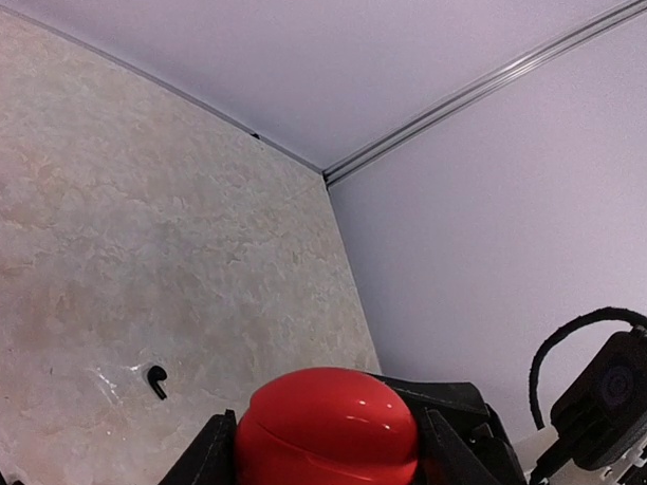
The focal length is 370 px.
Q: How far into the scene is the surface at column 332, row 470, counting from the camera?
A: The surface at column 332, row 470 sits about 7.4 cm away.
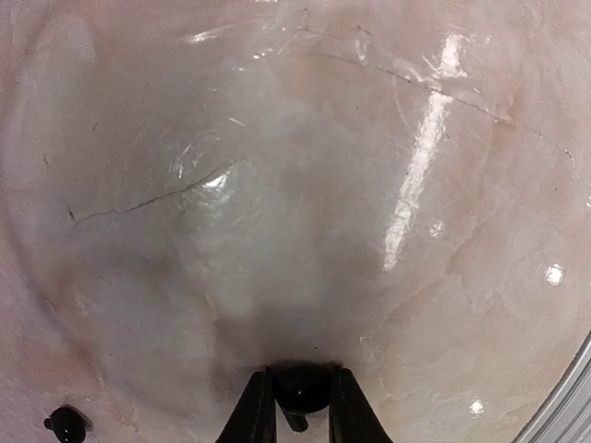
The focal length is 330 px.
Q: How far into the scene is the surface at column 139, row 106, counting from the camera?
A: The surface at column 139, row 106 sits about 7.4 cm away.
